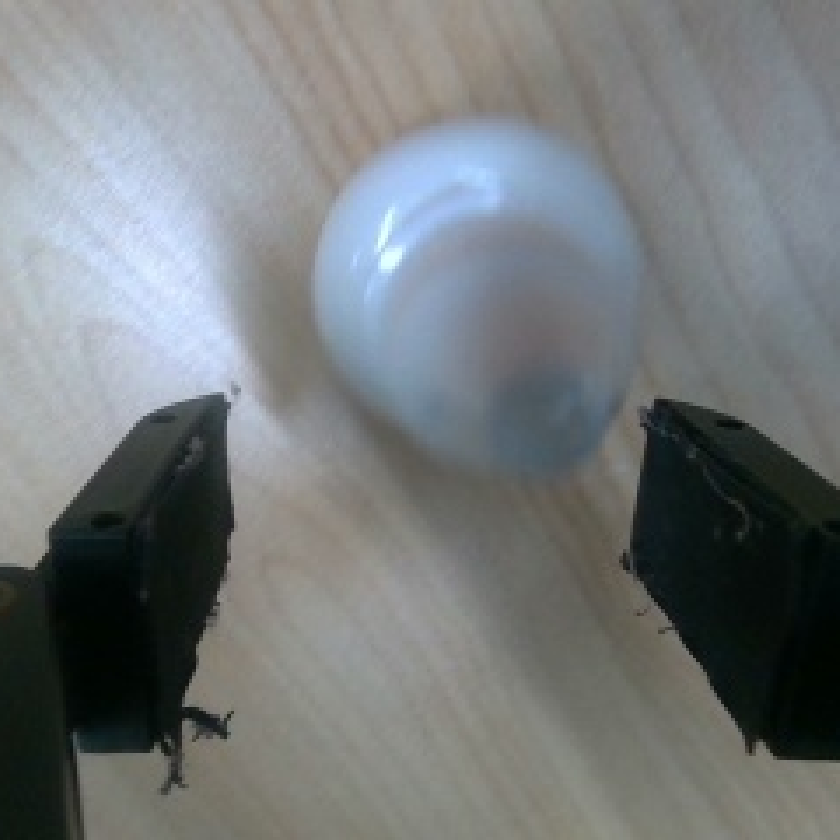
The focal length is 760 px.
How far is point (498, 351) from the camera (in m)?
0.124
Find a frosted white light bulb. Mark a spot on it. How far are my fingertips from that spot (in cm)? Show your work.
Where the fingertips would meet: at (419, 463), depth ≈ 11.2 cm
Frosted white light bulb: at (477, 299), depth ≈ 12.1 cm
Forward = object depth - fingertip depth = 12.1 - 11.2 = 0.9 cm
Right of the fingertips ≈ 1.0 cm
Down from the fingertips ≈ -2.6 cm
Straight-line distance = √(forward² + right² + down²) = √(0.9² + 1.0² + (-2.6)²) = 2.9 cm
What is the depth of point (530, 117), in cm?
11.1
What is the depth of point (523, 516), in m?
0.135
